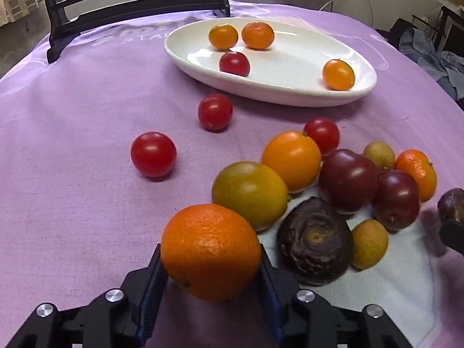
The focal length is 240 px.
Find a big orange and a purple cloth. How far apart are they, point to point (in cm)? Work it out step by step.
Big orange: at (211, 252), depth: about 8.8 cm
Purple cloth: at (40, 161), depth: about 17.1 cm
Offset across the image: about 15.6 cm
Depth offset = 17.1 - 8.8 = 8.3 cm
Straight-line distance = sqrt(offset across the image^2 + depth offset^2) = sqrt(15.6^2 + 8.3^2) = 17.7 cm
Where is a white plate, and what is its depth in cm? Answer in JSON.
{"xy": [286, 73], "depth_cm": 23.8}
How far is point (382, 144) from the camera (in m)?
0.150
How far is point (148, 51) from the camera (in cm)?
28.5
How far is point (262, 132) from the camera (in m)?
0.185
